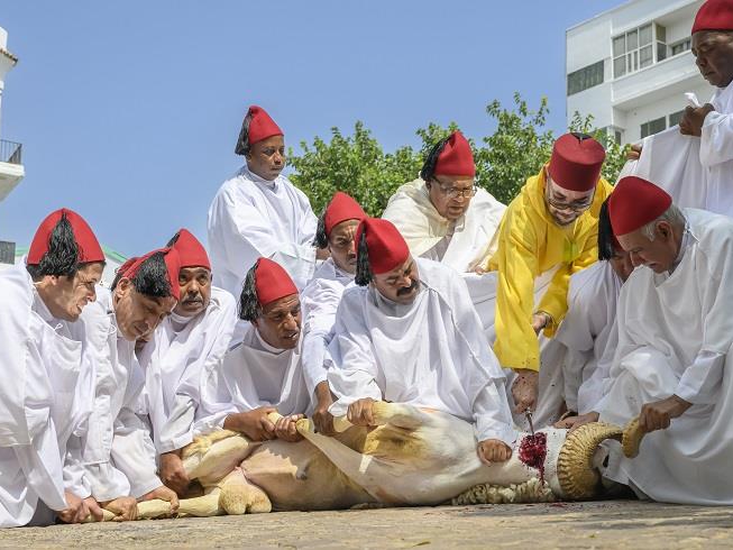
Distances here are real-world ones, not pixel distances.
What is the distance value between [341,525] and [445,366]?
1597 mm

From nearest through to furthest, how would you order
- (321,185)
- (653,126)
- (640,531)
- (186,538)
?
(640,531) → (186,538) → (321,185) → (653,126)

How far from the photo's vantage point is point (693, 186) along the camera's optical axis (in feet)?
22.1

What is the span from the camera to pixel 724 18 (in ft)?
21.0

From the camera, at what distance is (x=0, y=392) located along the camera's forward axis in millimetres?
5440

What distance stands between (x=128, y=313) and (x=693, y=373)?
9.86 ft

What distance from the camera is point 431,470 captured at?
5.87m

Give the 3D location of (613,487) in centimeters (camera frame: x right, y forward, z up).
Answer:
(126, 583, -109)

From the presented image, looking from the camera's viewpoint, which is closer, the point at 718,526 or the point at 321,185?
the point at 718,526

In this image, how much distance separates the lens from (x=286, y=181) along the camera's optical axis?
8966 millimetres

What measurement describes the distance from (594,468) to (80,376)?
2.66 meters

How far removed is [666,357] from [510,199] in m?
15.9

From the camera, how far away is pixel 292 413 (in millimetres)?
6701

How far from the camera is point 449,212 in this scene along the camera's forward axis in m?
8.01

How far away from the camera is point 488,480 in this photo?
233 inches

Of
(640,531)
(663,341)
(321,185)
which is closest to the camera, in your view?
(640,531)

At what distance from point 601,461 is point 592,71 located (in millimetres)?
32313

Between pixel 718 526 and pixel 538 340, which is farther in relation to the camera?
pixel 538 340

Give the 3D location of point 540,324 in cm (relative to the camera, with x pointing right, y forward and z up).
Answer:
(102, 670, -29)

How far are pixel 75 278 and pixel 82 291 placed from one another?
7cm

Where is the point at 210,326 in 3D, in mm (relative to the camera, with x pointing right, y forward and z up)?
(-944, 7014, -309)

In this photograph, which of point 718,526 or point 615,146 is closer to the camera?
point 718,526

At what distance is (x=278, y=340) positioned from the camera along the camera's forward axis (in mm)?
6772
